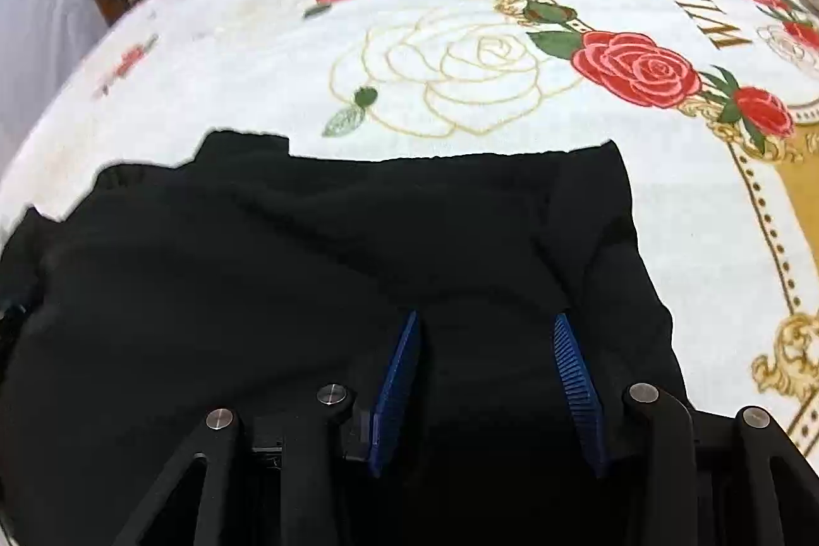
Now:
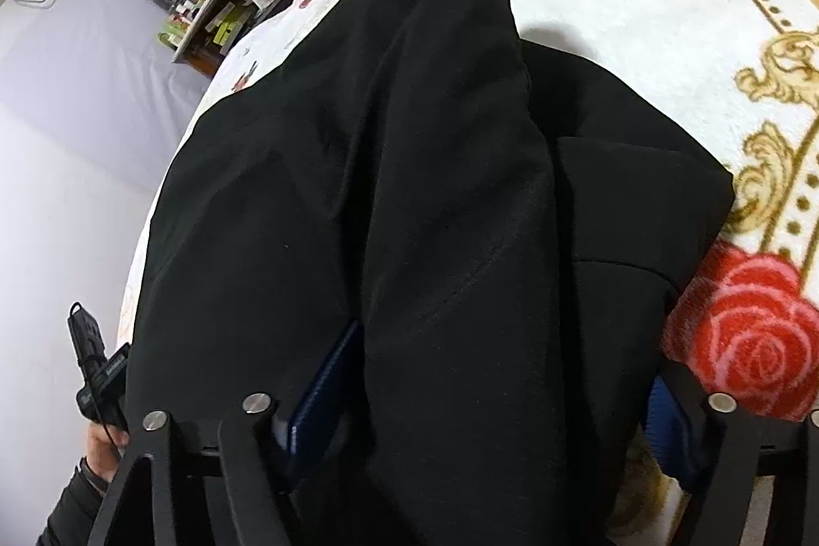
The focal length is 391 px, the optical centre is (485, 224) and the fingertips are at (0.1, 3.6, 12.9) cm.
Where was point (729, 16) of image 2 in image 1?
[757, 286]
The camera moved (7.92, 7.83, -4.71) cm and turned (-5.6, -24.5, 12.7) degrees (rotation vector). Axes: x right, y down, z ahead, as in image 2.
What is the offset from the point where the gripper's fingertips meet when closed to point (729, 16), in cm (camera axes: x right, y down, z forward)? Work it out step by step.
In image 1: (757, 286)
Lens distortion: too large to triangulate
Depth by eye ≈ 13.5 cm
Right of the camera ≈ 11.3 cm
Down from the camera ≈ -9.6 cm
Offset = (right, down, depth) - fingertips = (11.3, -9.6, 13.5) - (0.1, 3.6, 12.9) = (11.2, -13.2, 0.6) cm
Is that point where the fingertips would close? no
